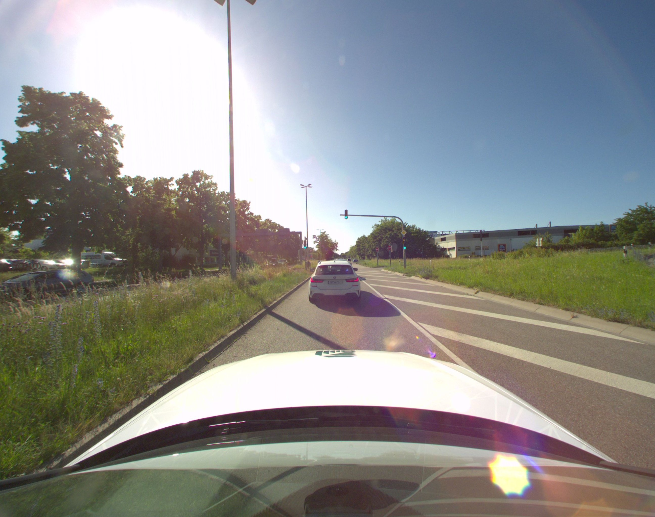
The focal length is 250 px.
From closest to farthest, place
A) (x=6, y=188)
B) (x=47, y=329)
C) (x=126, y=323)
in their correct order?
(x=47, y=329)
(x=126, y=323)
(x=6, y=188)

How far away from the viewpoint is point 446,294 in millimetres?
9823

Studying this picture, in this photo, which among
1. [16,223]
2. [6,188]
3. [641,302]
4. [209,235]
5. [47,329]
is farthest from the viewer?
[209,235]

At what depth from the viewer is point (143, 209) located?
2858 cm

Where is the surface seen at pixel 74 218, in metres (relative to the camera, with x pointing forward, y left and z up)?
(21.20, 22.31, 3.30)

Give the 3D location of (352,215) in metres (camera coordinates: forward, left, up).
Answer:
(23.26, -1.92, 3.89)

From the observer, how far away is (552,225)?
64392mm

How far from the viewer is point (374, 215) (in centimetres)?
2329

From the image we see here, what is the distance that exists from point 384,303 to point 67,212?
27239mm

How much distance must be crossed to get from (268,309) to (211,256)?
61934 millimetres

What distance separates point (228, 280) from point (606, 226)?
302ft

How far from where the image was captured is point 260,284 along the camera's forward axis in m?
10.6

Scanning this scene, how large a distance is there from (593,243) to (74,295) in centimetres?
7012

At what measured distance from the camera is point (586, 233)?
5112cm

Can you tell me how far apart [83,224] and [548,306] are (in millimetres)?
31620

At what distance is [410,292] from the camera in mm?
10699

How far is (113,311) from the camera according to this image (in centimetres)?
438

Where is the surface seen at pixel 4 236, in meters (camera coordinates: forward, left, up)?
(18.69, 25.02, 1.55)

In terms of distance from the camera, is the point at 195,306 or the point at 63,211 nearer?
the point at 195,306

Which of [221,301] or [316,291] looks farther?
[316,291]

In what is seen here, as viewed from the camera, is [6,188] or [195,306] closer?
[195,306]

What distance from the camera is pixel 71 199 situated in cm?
2129

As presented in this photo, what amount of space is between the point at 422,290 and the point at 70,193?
28.8 m
